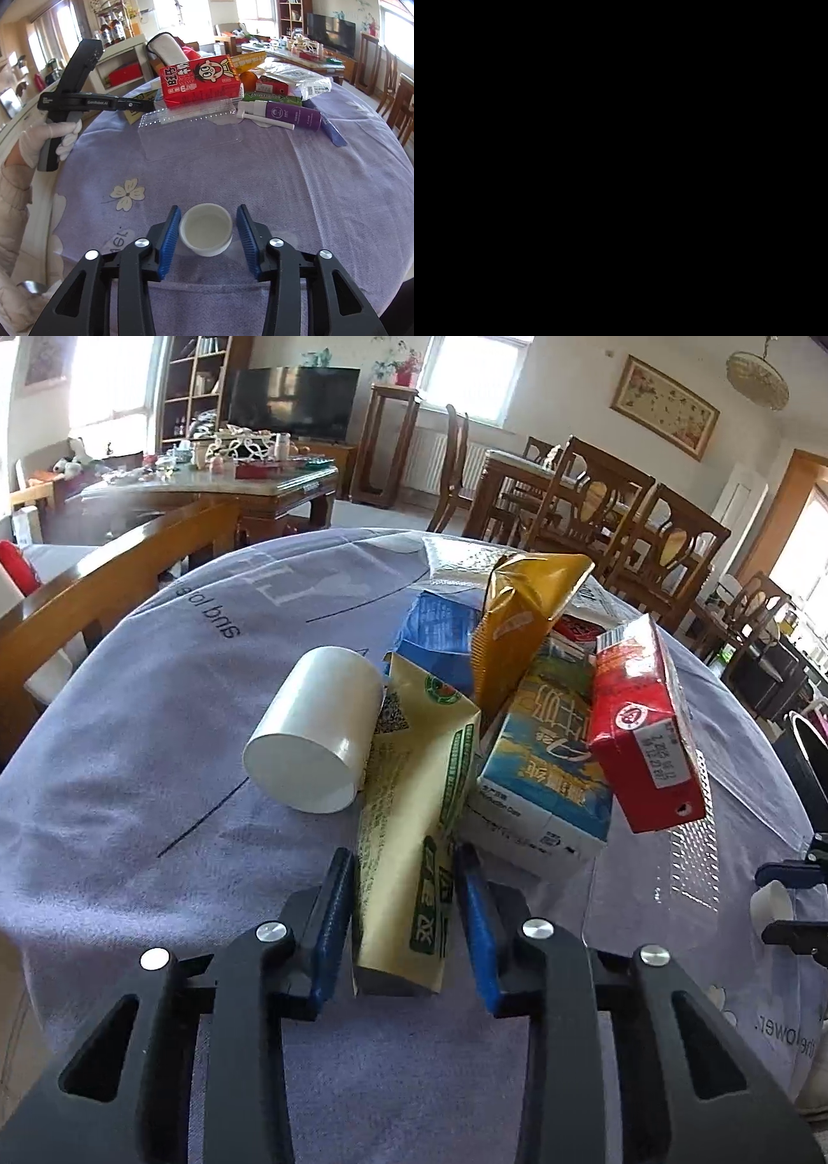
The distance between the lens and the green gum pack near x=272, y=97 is 20.9 centimetres.
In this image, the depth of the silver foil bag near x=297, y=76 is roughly 21.7 centimetres.
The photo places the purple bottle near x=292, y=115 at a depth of 18.5 centimetres.
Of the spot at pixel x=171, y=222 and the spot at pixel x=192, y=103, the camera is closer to the spot at pixel x=171, y=222.
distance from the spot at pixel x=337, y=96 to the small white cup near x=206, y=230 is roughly 35.3 centimetres
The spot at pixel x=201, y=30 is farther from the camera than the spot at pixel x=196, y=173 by 252.3 centimetres.
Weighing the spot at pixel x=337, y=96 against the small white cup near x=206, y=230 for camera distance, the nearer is the small white cup near x=206, y=230.
